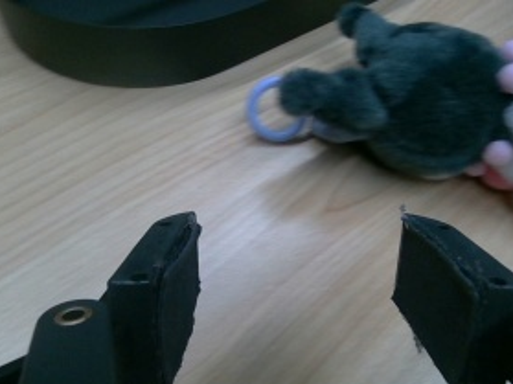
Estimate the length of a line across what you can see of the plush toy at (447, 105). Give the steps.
Real size ≈ 5.6 cm
Opposite edges: (426, 176), (469, 32)
Size in pixels = √((469 - 426)² + (176 - 32)²) = 150 px
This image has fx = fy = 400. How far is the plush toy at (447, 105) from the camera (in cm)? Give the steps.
Depth = focal length × real size / size in pixels = 400 × 5.6 / 150 = 14.9 cm
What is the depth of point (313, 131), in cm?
18.0
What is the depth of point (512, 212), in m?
0.170
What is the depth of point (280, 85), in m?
0.145
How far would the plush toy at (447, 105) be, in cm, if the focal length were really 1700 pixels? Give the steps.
Depth = focal length × real size / size in pixels = 1700 × 5.6 / 150 = 63.5 cm
